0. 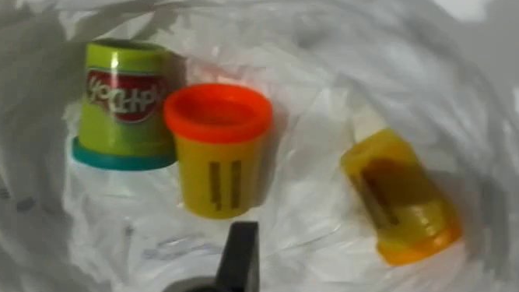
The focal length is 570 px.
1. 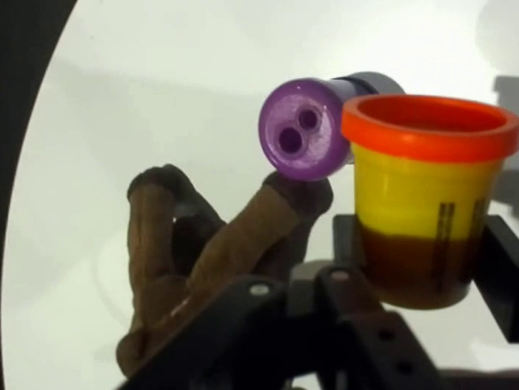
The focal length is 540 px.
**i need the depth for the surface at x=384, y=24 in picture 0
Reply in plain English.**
That's 20.1 cm.

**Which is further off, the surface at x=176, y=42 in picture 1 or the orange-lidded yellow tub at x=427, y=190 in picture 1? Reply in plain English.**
The surface at x=176, y=42 in picture 1 is further.

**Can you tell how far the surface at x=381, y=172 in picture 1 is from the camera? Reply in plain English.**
13.9 cm or so.

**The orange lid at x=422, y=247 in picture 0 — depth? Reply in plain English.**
I'd say 25.7 cm.

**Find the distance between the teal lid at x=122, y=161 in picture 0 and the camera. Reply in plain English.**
It's about 27.1 cm away.

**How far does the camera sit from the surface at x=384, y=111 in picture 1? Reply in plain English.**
Roughly 15.9 cm.

